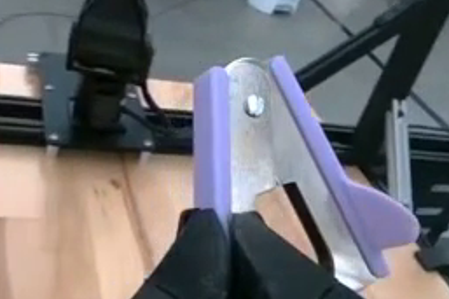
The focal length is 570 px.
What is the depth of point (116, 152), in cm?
66.0
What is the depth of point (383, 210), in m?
0.126
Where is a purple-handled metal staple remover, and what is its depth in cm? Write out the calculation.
Location: (262, 147)
Edges: (198, 80), (365, 284)
Size in the image = sqrt((365 - 198)^2 + (284 - 80)^2) = 264 px
True size ≈ 5.6 cm
Distance from the camera = focal length * true size / size in the image = 570 * 5.6 / 264 = 12.1 cm
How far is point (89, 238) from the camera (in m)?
0.537
